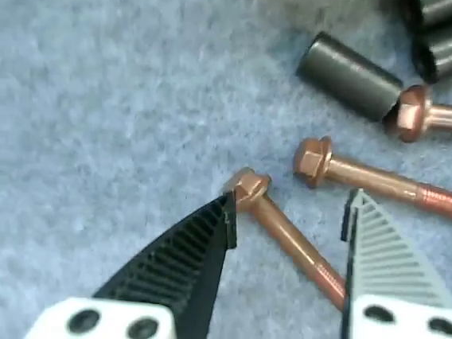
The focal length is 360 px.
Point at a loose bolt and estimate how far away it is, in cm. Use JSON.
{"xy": [280, 230], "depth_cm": 13.9}
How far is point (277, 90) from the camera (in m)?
0.136
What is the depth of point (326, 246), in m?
0.145
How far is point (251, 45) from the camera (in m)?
0.134
